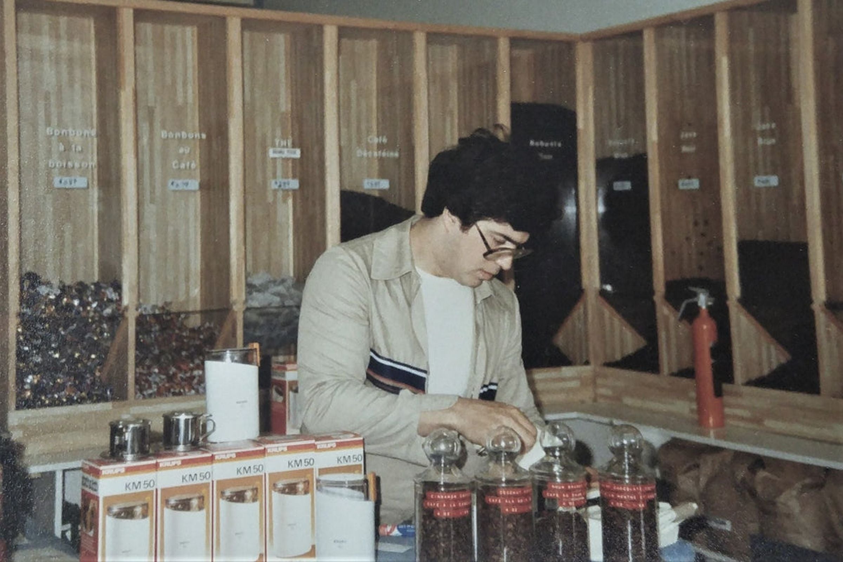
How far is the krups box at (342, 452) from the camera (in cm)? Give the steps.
Opposite edges: (315, 455), (364, 455)
Physical size ≈ 8.5 cm
Size in pixels = 364 − 315 = 49 px
Focal length ≈ 1870 px
Distance from the camera = focal length × physical size / size in pixels = 1870 × 8.5 / 49 = 324.4 cm
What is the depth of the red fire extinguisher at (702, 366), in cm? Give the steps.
Opposite edges: (693, 287), (711, 429)
Physical size ≈ 38.2 cm
Size in pixels = √((711 − 693)² + (429 − 287)²) = 143 px
Distance from the camera = focal length × physical size / size in pixels = 1870 × 38.2 / 143 = 499.5 cm
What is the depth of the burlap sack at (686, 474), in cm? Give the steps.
Opposite edges: (676, 438), (676, 503)
Physical size ≈ 17.5 cm
Size in pixels = 503 − 438 = 65 px
Distance from the camera = focal length × physical size / size in pixels = 1870 × 17.5 / 65 = 503.5 cm
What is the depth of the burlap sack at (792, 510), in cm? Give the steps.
Opposite edges: (797, 462), (797, 547)
Physical size ≈ 20.0 cm
Size in pixels = 547 − 462 = 85 px
Distance from the camera = focal length × physical size / size in pixels = 1870 × 20.0 / 85 = 440.0 cm
